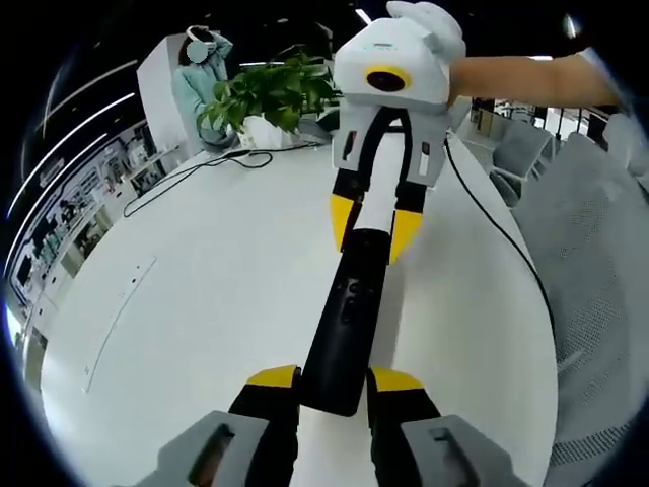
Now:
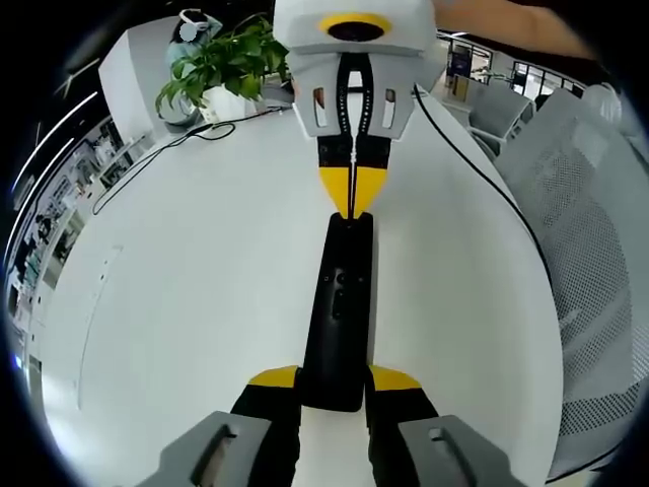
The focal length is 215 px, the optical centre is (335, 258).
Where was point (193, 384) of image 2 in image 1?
[218, 389]
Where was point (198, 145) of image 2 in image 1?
[235, 170]
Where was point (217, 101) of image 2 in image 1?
[254, 129]
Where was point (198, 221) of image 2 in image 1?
[235, 246]
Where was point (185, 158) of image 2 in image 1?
[221, 180]
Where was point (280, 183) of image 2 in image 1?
[314, 220]
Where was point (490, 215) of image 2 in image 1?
[501, 261]
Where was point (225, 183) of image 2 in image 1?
[262, 213]
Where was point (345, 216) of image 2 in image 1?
moved
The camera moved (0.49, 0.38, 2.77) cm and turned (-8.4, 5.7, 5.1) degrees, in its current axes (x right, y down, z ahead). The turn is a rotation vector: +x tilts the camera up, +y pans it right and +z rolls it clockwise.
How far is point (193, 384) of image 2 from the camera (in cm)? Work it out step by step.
In image 1: (218, 389)
Lens distortion: too large to triangulate
Estimated depth ≈ 11.8 cm
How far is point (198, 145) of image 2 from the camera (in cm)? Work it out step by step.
In image 1: (235, 170)
Lens distortion: too large to triangulate
Estimated depth ≈ 37.8 cm
